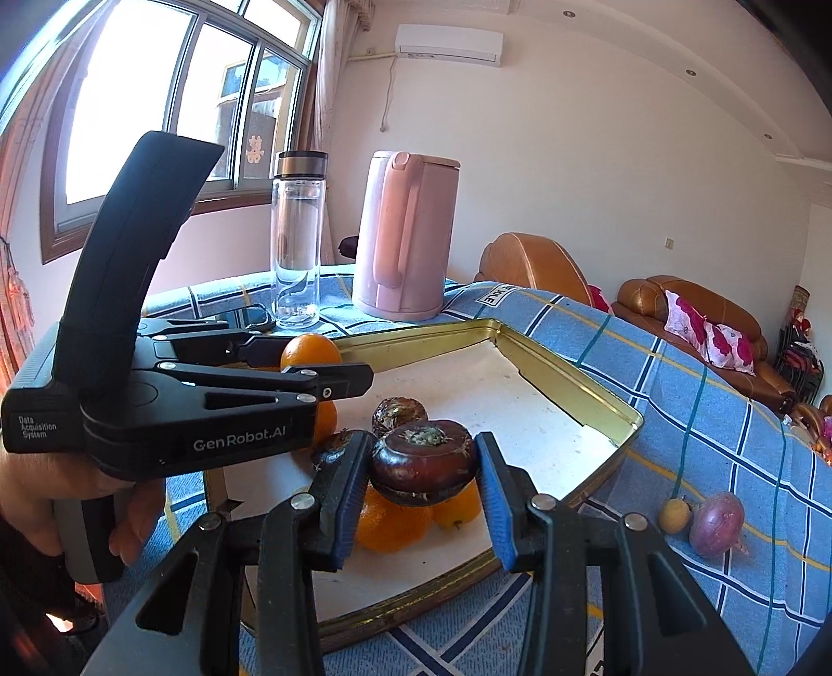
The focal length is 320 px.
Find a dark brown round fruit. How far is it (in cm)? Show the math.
Position in the image: (394, 412)
Opposite edges: (372, 422), (420, 404)
Apparent span = √((420 − 372)² + (422 − 404)²) = 51 px
Real span ≈ 3.6 cm
Distance from the camera = focal length × real span ÷ apparent span = 320 × 3.6 ÷ 51 = 22.6 cm
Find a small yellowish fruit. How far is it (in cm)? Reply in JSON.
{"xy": [674, 510], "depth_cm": 15.7}
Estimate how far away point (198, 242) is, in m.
1.108
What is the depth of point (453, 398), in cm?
27.6
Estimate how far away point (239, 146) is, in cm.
119.8
